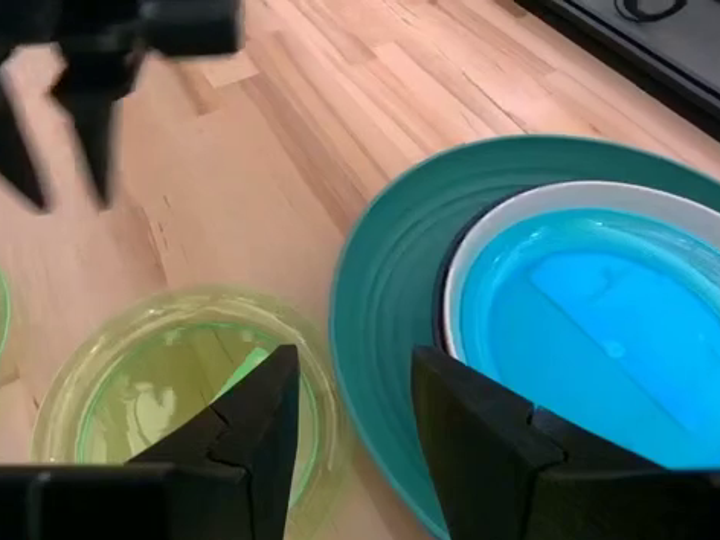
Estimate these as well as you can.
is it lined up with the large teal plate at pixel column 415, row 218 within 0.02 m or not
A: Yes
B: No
B

